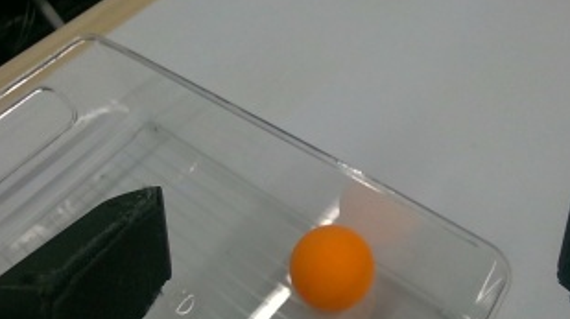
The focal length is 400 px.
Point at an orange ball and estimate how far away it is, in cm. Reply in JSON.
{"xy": [332, 262], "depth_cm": 18.1}
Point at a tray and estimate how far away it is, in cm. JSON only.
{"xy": [102, 128], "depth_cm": 30.3}
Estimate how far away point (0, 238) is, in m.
0.258
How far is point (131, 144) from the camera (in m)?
0.289
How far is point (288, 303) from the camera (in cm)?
21.3
